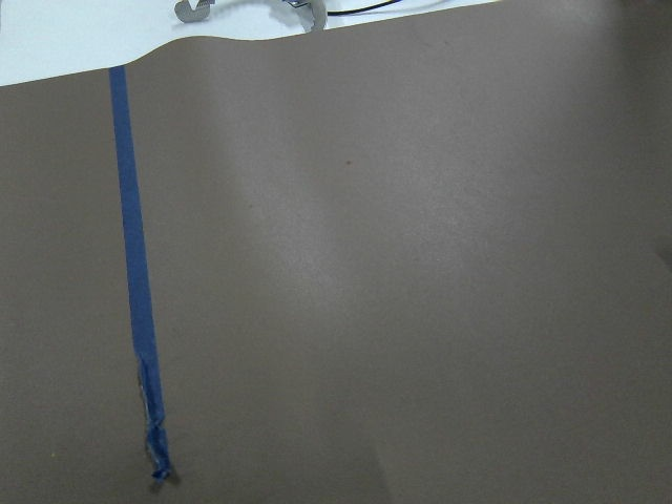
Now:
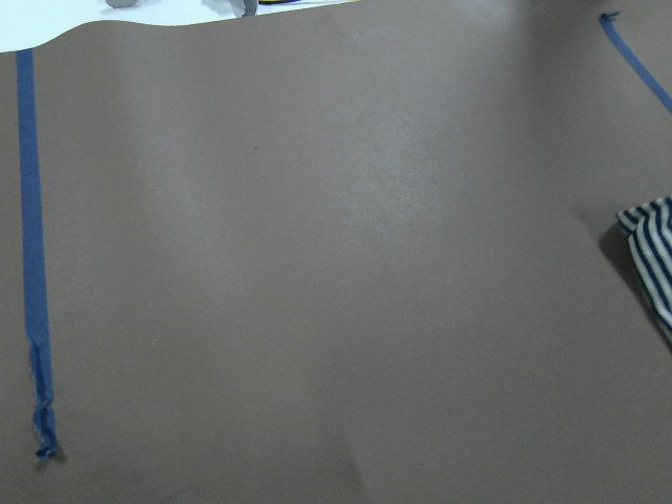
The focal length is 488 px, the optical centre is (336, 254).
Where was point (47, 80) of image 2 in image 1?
[140, 96]
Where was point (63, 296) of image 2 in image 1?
[168, 313]
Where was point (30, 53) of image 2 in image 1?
[123, 70]
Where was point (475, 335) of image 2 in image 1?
[591, 359]
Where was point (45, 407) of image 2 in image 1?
[157, 427]
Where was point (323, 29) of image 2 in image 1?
[408, 40]
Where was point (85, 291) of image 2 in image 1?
[189, 308]
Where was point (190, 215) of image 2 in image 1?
[288, 231]
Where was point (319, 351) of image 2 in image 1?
[428, 373]
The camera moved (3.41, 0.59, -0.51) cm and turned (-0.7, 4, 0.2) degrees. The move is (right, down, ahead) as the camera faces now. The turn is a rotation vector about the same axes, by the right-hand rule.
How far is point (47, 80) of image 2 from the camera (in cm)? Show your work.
Match in image 1: (140, 96)
Lens distortion: small
Without the rotation = (140, 96) rotated by (0.7, -4, -0.2) degrees = (98, 85)
Disparity in x = 98 − 47 = 51 px
Pixels from centre = 98 − 336 = -238 px
Depth = (focal length × move right − pixels from centre × move ahead) / disparity = (488 × 3.41 − (-238) × (-0.51)) / 51 = (1664.08 − 121.38) / 51 = 1542.7 / 51 = 30.2 cm
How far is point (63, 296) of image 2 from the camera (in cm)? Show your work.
Match in image 1: (168, 313)
Lens distortion: small
Without the rotation = (168, 313) rotated by (0.7, -4, -0.2) degrees = (129, 309)
Disparity in x = 129 − 63 = 66 px
Pixels from centre = 129 − 336 = -207 px
Depth = (focal length × move right − pixels from centre × move ahead) / disparity = (488 × 3.41 − (-207) × (-0.51)) / 66 = (1664.08 − 105.57) / 66 = 1558.51 / 66 = 23.6 cm
